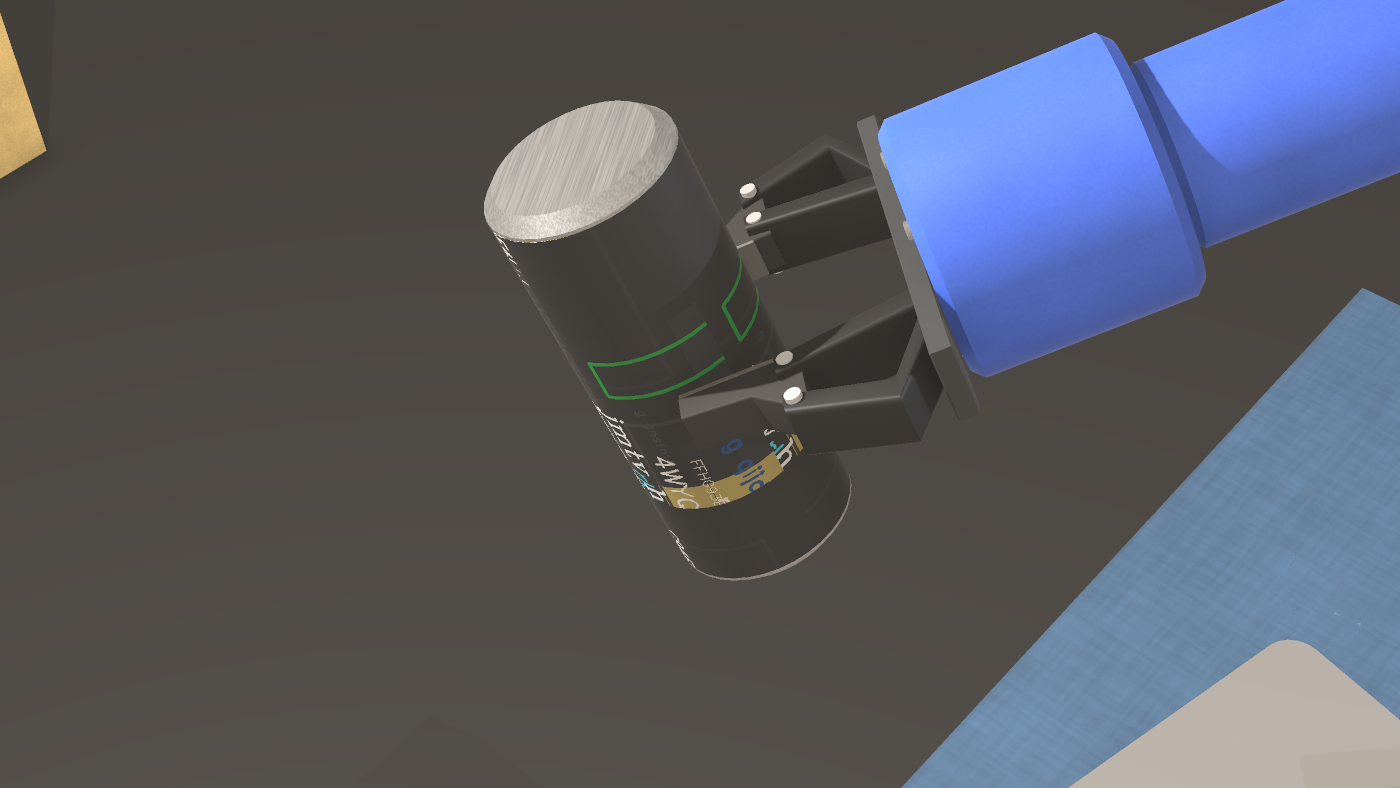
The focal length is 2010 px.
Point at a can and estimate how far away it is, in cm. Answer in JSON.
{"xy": [660, 329], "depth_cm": 50.3}
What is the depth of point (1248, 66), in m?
0.491
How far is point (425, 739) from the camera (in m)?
1.596
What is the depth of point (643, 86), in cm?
217.0
